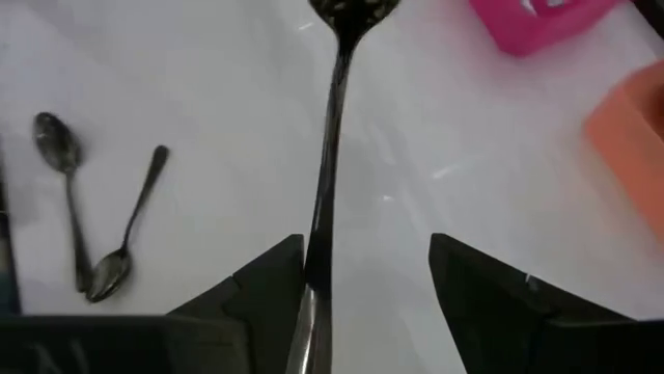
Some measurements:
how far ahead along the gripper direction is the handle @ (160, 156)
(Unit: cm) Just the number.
26.7
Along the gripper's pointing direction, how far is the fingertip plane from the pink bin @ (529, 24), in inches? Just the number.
9.4
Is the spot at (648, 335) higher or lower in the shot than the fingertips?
Lower.
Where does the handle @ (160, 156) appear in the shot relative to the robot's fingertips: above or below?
Above.
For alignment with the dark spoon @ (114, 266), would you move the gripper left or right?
left
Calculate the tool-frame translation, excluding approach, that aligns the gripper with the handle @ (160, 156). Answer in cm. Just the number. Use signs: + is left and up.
[20.5, -4.1]
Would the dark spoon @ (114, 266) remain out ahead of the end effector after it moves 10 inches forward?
No.
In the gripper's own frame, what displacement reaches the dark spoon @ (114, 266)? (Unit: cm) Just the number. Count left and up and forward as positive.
[23.1, -13.4, 18.9]
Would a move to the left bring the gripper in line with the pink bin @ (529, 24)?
No.
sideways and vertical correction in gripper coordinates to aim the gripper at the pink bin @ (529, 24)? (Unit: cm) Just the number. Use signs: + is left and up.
[-16.6, 9.0]
